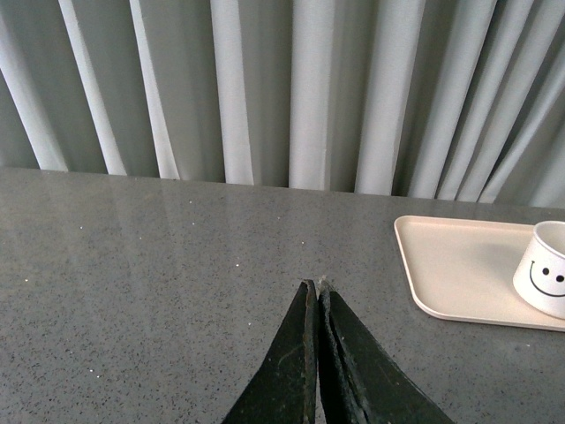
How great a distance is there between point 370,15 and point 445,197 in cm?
35.3

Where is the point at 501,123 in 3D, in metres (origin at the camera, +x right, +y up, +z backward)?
(0.361, 0.154, -0.573)

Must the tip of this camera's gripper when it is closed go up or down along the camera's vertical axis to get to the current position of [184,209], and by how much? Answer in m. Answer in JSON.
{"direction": "up", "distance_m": 0.034}

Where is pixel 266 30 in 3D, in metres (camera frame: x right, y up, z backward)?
(-0.025, 0.298, -0.560)

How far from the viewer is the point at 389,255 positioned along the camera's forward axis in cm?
51.5

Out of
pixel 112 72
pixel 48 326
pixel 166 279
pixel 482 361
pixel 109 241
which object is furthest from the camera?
pixel 112 72

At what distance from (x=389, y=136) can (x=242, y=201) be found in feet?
0.941

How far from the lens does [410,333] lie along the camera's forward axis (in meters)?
0.392

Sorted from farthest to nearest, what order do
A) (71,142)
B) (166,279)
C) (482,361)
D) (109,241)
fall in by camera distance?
(71,142) → (109,241) → (166,279) → (482,361)

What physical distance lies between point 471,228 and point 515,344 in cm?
24.0

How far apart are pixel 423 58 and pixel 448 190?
0.245m

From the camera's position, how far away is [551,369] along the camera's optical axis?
0.357 m

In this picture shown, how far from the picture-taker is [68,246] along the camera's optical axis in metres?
0.518

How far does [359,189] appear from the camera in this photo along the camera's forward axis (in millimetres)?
702

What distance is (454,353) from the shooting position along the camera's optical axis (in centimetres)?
36.9

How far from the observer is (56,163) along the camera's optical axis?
0.731 meters

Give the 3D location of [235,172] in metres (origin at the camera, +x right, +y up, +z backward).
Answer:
(-0.092, 0.088, -0.700)

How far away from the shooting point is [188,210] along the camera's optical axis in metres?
0.615

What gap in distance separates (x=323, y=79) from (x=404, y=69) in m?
0.126

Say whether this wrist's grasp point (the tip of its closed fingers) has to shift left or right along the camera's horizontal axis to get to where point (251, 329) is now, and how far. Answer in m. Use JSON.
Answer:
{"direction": "left", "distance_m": 0.043}

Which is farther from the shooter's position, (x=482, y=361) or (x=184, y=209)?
(x=184, y=209)

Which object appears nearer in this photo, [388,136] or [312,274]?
[312,274]

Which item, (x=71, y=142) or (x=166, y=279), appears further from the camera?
(x=71, y=142)

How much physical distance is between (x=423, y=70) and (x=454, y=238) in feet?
0.916

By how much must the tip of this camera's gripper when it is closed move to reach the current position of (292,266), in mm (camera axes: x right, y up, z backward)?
(6, -46, -386)

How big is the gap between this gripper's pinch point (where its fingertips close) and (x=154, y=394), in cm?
29.3

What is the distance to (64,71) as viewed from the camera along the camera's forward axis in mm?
644
